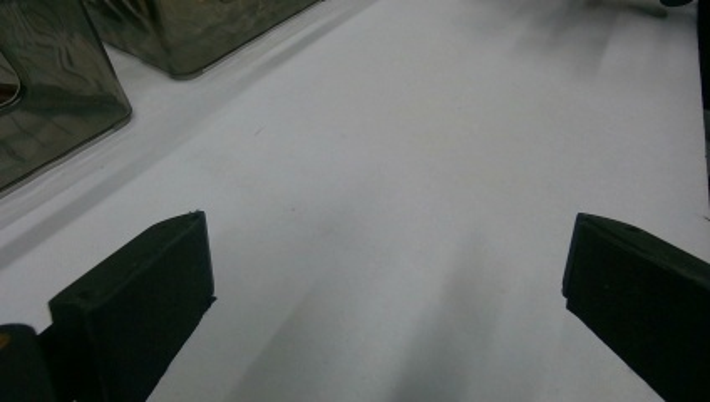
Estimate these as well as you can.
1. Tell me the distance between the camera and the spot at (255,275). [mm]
134 mm
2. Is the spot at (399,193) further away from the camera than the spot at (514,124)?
no
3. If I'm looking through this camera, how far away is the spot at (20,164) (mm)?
145 mm
